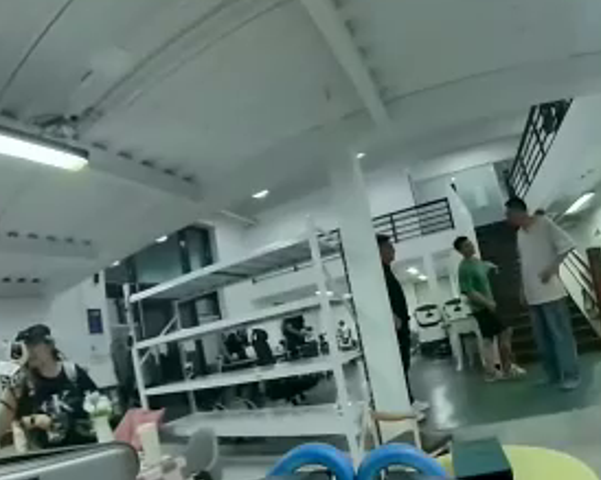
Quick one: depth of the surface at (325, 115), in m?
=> 2.626 m, roughly.
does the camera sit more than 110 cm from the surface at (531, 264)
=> Yep
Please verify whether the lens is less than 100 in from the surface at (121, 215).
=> Nope
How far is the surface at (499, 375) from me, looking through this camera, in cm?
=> Somewhere near 289.2 cm.
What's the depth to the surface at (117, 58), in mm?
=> 1473 mm, roughly.
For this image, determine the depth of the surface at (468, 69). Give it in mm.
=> 2175 mm, roughly.
